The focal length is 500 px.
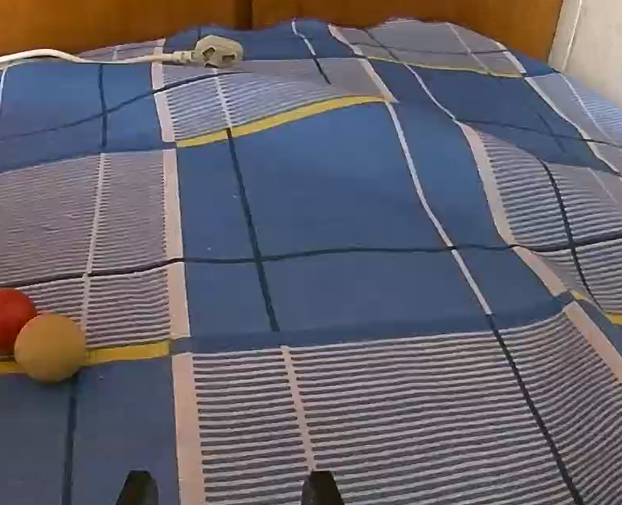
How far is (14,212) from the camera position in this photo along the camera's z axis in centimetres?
23.6

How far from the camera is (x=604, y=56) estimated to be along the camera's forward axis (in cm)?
48.1

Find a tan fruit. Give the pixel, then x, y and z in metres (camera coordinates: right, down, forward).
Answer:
(49,348), at (-0.090, 0.031, 0.152)

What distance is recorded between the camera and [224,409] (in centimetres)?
16.0

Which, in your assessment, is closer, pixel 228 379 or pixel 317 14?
pixel 228 379

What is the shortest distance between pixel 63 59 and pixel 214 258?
0.300 metres

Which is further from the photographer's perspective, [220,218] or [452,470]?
[220,218]

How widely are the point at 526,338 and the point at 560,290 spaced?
0.111ft

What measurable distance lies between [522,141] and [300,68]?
0.600 feet

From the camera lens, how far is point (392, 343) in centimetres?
19.1

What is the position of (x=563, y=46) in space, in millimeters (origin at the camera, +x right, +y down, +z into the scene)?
(331, -278, 542)

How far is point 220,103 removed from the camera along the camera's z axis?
0.980 feet

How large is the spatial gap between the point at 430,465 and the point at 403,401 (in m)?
0.026

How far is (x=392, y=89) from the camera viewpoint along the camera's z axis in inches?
14.77

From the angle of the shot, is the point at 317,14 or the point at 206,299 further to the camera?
the point at 317,14

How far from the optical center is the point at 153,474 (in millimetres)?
138

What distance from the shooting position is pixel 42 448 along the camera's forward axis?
139mm

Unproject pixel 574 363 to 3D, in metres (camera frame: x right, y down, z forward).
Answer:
(0.112, 0.040, 0.183)

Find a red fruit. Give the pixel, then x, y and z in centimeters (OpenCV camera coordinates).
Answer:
(5,320), at (-11.3, 2.2, 15.8)
